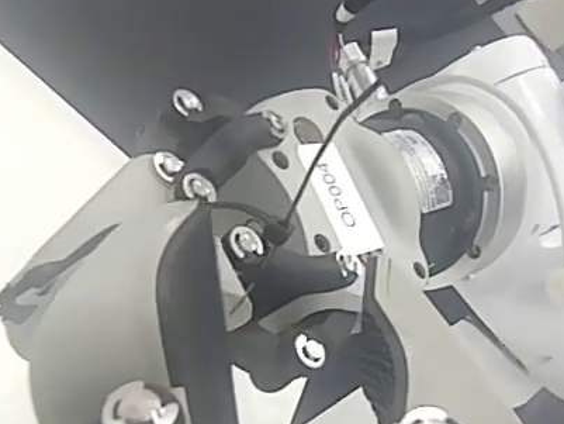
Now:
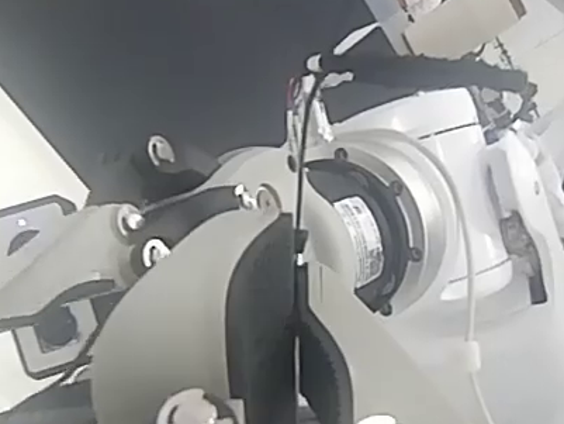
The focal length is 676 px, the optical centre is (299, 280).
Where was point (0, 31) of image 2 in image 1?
[121, 94]
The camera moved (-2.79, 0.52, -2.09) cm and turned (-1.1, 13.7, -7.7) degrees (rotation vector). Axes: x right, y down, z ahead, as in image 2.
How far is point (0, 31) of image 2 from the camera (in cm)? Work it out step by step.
Same point in image 1: (121, 94)
Lens distortion: too large to triangulate
Depth ~ 77.5 cm
